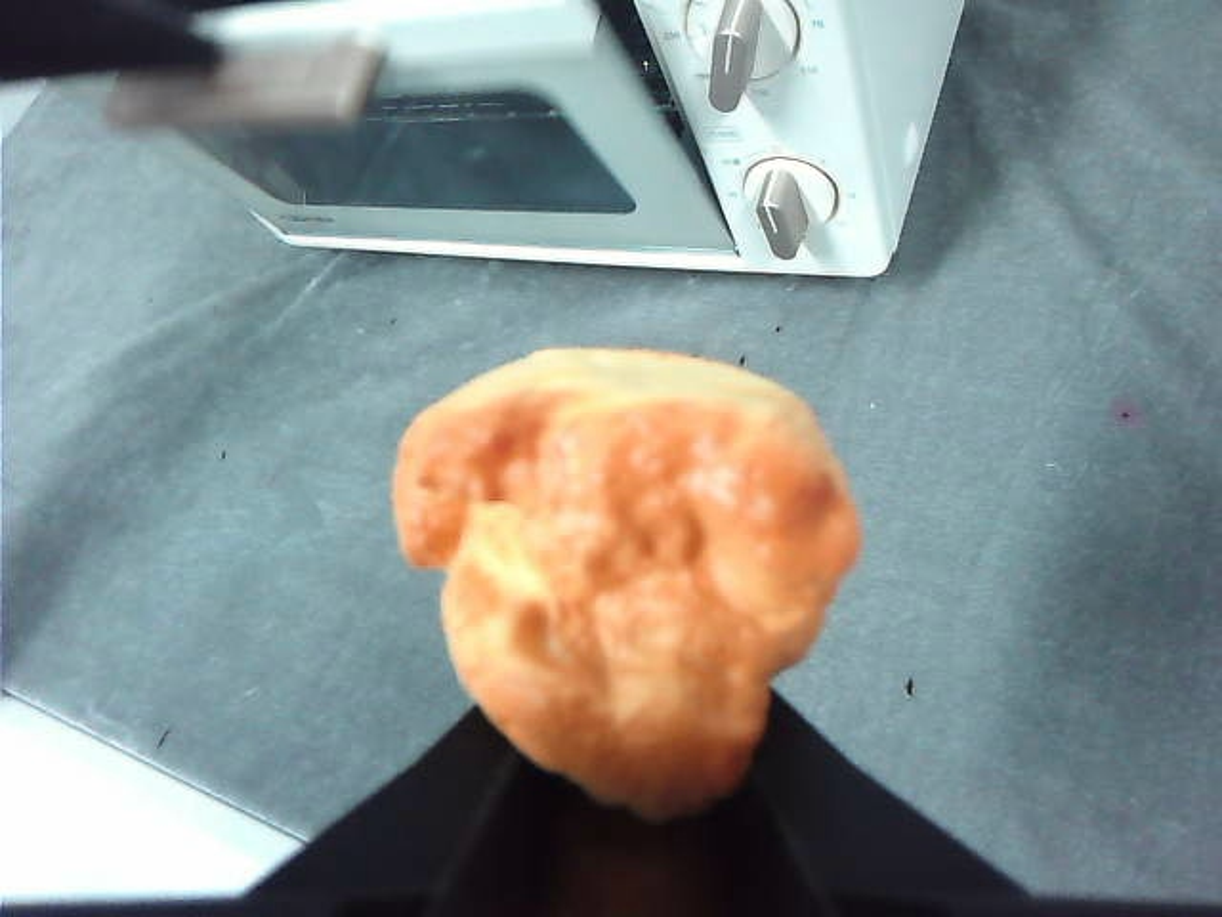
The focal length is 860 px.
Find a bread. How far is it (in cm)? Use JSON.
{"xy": [623, 562], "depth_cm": 7.9}
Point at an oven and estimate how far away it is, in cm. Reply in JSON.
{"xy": [841, 117], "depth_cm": 29.1}
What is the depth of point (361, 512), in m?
0.44
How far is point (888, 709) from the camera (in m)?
0.31
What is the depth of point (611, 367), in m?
0.10
